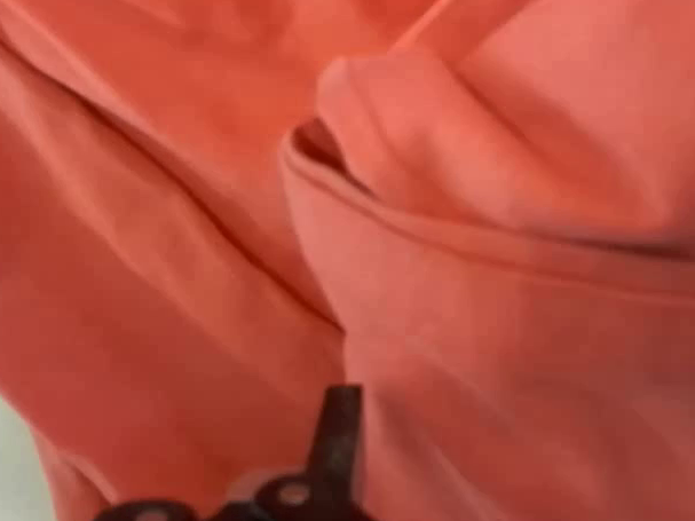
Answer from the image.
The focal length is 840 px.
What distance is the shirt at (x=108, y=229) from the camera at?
9.2 inches
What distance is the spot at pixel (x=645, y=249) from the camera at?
5.1 inches
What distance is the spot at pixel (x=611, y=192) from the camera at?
5.1 inches
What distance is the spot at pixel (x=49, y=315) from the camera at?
9.9 inches
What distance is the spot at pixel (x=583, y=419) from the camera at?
5.6 inches
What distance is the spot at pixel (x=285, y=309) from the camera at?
8.9 inches
